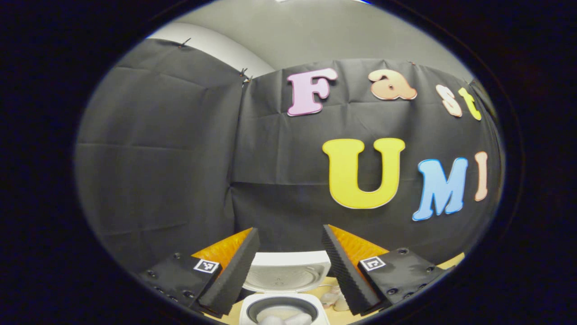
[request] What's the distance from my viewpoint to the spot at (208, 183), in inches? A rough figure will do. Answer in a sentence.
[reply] Relative to the camera, the spot at (208, 183) sits at a depth of 27 inches.
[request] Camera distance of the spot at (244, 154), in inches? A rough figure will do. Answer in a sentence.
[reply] The depth of the spot at (244, 154) is 32 inches.
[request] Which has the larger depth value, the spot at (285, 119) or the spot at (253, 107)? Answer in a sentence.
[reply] As for the spot at (285, 119) and the spot at (253, 107), the farther away is the spot at (253, 107).
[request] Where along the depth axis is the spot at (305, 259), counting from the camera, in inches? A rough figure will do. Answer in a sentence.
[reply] The picture puts the spot at (305, 259) at a depth of 10 inches.
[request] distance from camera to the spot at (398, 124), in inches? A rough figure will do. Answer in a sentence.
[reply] In camera coordinates, the spot at (398, 124) has a depth of 19 inches.
